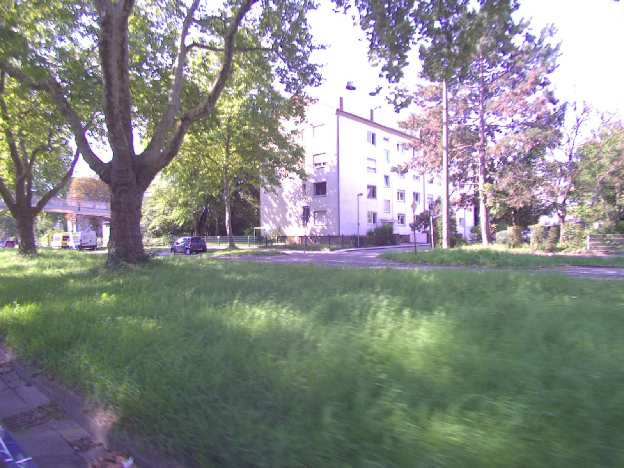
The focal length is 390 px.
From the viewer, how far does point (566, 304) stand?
488 cm

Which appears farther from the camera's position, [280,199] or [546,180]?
[280,199]

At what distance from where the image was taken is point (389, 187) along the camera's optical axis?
4421 centimetres

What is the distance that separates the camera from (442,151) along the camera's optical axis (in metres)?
25.0

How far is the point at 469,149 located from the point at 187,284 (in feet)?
78.8

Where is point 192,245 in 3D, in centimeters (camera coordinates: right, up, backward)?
(-1003, -94, -3240)

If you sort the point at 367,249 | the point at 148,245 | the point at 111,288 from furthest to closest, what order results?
the point at 367,249 > the point at 148,245 > the point at 111,288

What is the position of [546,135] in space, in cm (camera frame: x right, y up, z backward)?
(1202, 490, -2035)

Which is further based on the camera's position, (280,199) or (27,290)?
(280,199)

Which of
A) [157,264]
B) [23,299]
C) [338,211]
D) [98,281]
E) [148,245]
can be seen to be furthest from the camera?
[338,211]

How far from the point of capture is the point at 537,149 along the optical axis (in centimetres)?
2600

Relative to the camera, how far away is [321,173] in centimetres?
3792

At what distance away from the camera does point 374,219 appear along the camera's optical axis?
4173cm

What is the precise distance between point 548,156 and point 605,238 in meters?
6.98

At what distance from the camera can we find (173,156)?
1118cm

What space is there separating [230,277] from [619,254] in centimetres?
1635

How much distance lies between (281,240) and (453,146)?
21680 millimetres

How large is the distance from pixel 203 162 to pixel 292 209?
1007 centimetres

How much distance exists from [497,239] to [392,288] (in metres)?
25.7

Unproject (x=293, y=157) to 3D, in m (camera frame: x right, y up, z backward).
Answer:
(-1.59, 6.49, -33.77)

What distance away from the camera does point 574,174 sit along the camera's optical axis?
23.6 meters

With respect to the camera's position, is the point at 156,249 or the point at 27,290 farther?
the point at 156,249

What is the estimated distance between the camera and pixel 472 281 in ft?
23.7
